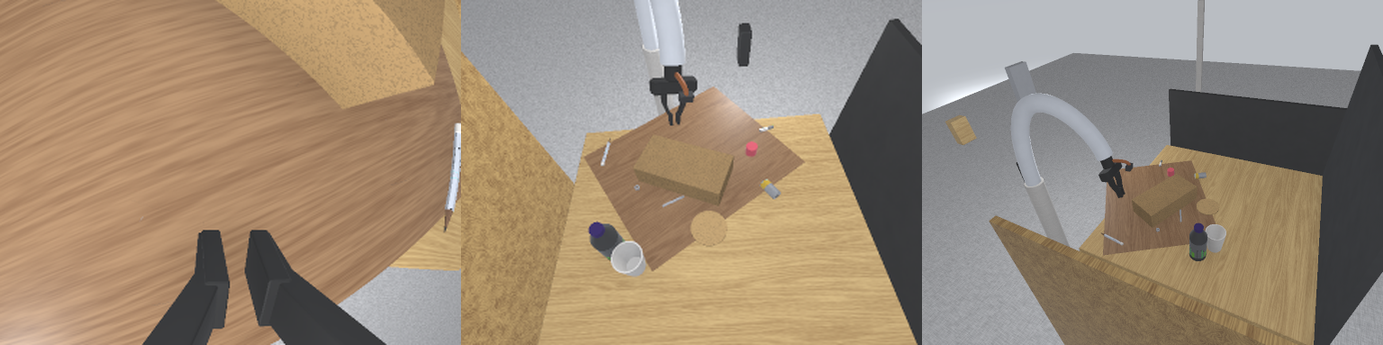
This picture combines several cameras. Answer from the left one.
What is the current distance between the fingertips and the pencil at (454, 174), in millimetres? 228 mm
